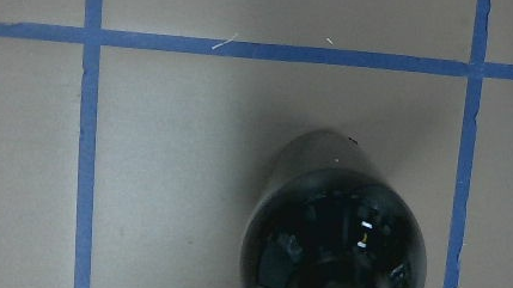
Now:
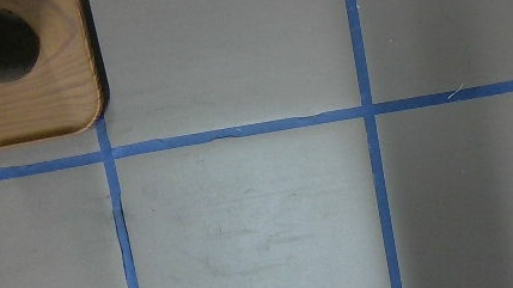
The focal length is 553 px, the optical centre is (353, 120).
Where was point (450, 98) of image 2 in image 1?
[215, 49]
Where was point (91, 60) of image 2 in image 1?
out of view
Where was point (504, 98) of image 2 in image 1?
[290, 68]
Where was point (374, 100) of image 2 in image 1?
[105, 25]
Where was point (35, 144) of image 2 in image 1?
out of view
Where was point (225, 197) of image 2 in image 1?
out of view
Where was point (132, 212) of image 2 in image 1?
out of view
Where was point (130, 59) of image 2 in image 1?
out of view
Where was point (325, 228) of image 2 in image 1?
out of view
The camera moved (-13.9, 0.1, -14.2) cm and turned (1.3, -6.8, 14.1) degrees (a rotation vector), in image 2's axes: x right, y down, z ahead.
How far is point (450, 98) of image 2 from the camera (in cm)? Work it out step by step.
In image 1: (215, 49)
Lens distortion: small
With the camera's turn undone = (215, 49) rotated by (-1.3, 6.8, -14.1) degrees = (271, 90)
Shift in x = 271 - 450 = -179 px
Pixels from centre = 271 - 353 = -82 px
Depth = (focal length × move right - pixels from centre × move ahead) / shift = (553 × (-13.9) - (-82) × (-14.2)) / (-179) = (-7686.7 - 1164.4) / (-179) = -8851.1 / (-179) = 49.4 cm
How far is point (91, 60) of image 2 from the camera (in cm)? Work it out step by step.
In image 1: out of view, so can't triangulate
Estimated depth ≈ 49.0 cm
